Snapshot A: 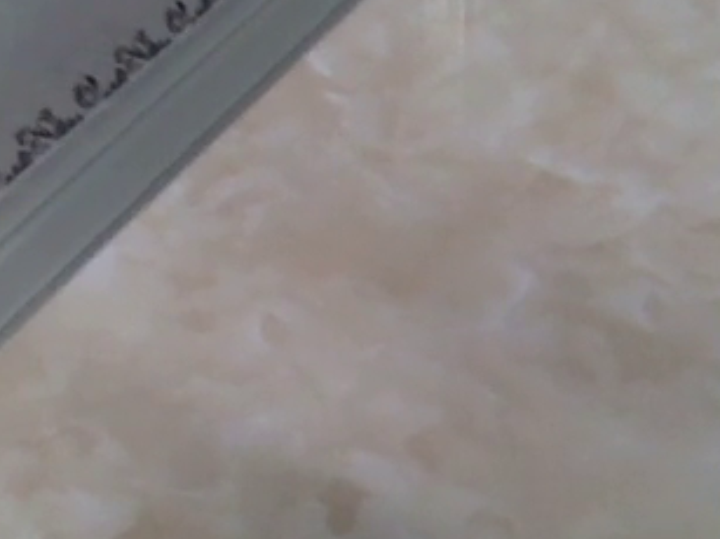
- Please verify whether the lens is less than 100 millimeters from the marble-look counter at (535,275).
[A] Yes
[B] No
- B
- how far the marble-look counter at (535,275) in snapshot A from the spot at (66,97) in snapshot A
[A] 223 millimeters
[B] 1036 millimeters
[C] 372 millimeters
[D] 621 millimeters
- A
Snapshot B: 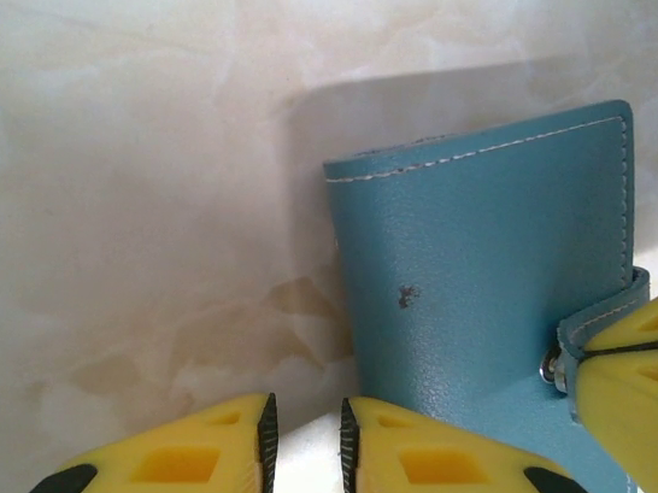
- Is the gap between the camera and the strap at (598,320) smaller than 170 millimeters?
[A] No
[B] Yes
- B
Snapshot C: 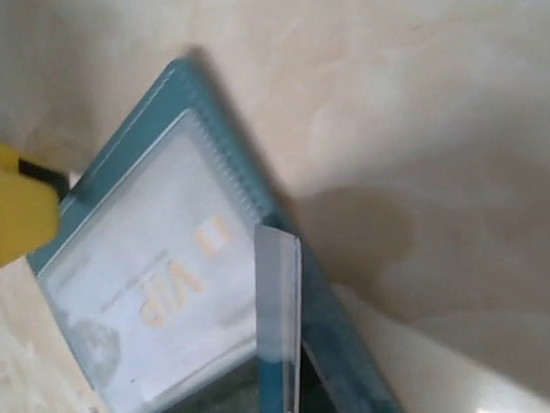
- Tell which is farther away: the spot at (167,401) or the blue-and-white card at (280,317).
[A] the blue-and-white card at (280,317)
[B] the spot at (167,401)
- B
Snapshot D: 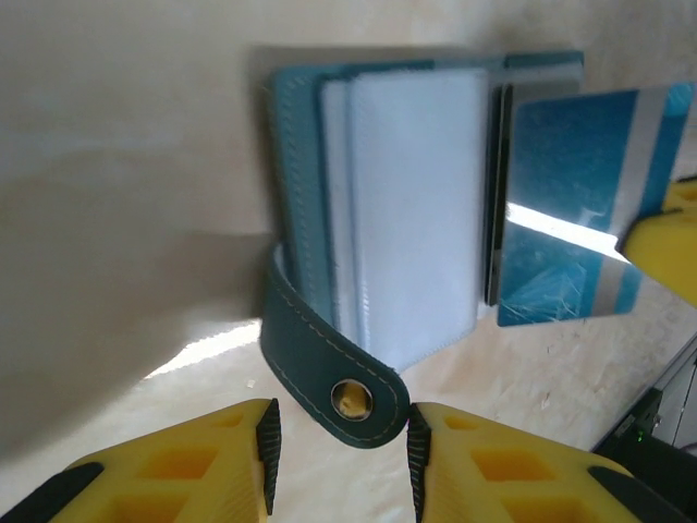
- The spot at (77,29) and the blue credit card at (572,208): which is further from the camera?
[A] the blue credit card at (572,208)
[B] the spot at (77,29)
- A
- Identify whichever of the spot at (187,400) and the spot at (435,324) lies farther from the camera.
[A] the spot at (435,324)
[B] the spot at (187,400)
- A
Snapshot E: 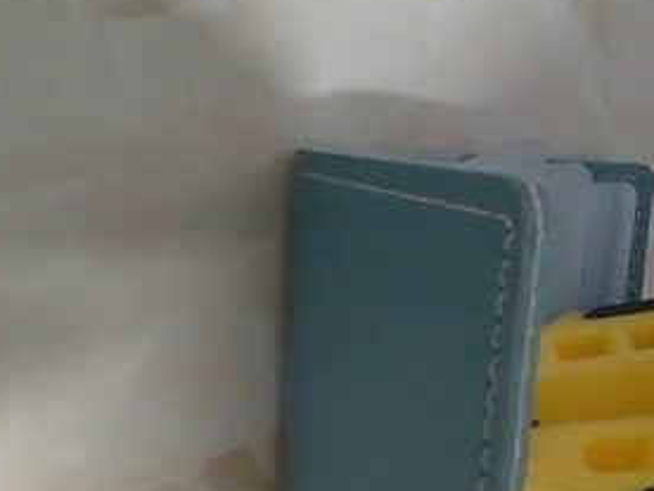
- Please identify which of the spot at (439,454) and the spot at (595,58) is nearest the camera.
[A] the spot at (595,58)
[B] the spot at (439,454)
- B
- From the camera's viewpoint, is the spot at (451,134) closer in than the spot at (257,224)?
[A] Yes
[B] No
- B
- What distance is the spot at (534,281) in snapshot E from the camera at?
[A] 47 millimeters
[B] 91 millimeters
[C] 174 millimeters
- B
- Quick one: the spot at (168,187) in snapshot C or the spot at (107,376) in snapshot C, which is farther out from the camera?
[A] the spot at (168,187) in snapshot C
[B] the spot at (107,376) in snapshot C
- B
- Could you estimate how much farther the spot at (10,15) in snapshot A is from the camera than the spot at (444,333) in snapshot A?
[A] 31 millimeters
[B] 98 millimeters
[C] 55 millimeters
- B
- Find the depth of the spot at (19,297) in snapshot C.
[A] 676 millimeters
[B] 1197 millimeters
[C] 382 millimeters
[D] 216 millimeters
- D
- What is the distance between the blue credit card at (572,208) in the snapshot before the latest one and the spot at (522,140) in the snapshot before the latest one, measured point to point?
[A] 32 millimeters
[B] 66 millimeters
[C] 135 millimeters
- A
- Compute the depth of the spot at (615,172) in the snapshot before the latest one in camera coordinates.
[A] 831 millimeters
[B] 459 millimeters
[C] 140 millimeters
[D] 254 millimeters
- C
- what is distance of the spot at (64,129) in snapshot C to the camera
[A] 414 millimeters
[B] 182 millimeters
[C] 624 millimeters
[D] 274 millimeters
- B
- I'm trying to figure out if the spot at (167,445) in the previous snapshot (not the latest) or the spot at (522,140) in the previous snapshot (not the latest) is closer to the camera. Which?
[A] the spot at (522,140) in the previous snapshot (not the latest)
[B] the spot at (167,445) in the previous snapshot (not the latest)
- B
